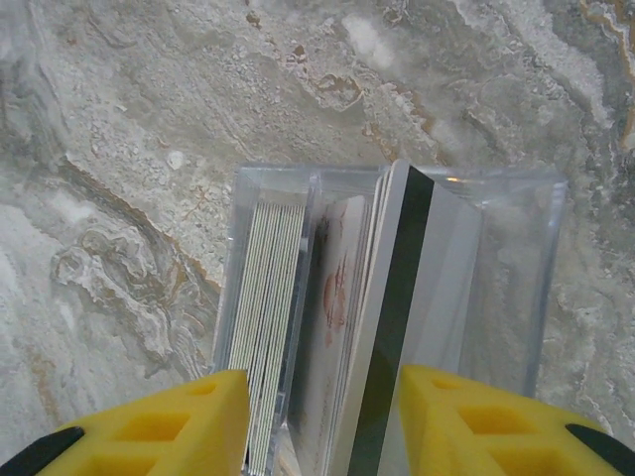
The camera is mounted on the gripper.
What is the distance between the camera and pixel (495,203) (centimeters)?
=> 15.0 centimeters.
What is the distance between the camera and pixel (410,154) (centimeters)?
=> 16.3 centimeters.
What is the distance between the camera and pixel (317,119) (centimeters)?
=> 17.9 centimeters.
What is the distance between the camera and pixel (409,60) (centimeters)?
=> 16.6 centimeters.
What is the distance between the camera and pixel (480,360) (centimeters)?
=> 14.8 centimeters.
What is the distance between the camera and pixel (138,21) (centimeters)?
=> 22.4 centimeters.
